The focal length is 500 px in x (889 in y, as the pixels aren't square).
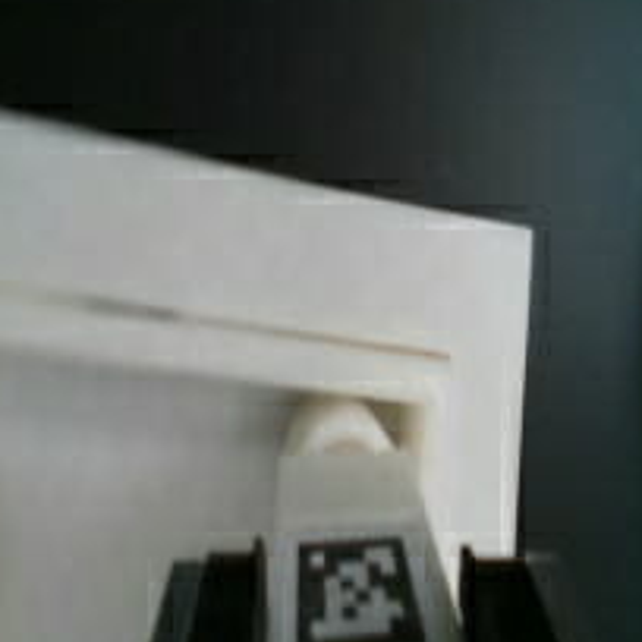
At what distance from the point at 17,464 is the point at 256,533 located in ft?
0.222

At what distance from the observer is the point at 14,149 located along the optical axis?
11.2 centimetres

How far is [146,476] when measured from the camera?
14.5 centimetres

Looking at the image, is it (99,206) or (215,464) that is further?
(215,464)

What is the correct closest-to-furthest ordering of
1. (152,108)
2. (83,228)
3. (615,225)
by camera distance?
(83,228) → (152,108) → (615,225)

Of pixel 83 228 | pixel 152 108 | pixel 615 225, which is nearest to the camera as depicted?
pixel 83 228

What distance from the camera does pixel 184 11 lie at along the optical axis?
143 millimetres

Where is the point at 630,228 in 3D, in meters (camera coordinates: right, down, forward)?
(0.103, -0.017, 0.164)

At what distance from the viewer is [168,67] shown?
5.64 inches

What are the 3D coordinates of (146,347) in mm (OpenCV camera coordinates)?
(-41, 4, 118)

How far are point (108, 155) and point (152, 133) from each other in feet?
0.101

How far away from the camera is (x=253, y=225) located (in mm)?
120

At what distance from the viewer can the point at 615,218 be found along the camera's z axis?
163 mm

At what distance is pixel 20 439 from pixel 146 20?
0.075 meters

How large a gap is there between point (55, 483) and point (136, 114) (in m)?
0.063

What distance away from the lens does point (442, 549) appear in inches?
5.19

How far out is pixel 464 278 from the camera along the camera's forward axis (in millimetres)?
128

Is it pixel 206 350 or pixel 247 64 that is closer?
pixel 206 350

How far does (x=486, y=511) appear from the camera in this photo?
0.132m

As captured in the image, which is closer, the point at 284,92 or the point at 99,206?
the point at 99,206

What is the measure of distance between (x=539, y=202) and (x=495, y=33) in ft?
0.110

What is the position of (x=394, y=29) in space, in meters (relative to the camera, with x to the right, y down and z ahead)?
(0.022, -0.050, 0.151)

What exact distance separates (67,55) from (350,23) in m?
0.080
